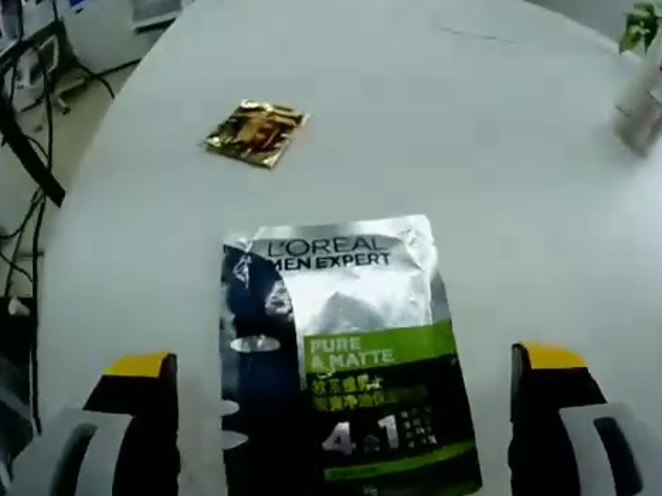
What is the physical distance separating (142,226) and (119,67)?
93.94 inches

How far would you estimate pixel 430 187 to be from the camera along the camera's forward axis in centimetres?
18.5

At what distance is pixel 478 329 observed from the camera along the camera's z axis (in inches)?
5.53

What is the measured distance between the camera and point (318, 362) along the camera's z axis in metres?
0.131

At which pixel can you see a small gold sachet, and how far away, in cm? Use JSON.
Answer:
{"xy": [254, 132], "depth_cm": 20.6}

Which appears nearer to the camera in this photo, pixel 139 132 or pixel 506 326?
pixel 506 326

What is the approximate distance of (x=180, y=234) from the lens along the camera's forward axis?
0.167 metres

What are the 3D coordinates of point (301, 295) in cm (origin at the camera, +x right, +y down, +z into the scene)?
(-1.5, 2.4, 14.7)

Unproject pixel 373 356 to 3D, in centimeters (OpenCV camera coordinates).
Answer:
(1.9, 5.1, 13.3)

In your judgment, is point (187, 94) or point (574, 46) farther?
point (574, 46)

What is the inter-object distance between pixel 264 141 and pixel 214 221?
0.071 meters

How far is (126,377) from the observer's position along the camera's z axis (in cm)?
7.6

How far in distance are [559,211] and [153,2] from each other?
1.872 meters

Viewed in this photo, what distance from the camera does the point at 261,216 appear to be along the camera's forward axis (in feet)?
0.571

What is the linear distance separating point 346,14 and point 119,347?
0.479 m

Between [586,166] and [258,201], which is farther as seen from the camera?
[586,166]

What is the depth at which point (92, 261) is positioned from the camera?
0.156m

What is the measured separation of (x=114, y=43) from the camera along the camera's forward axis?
1304 mm
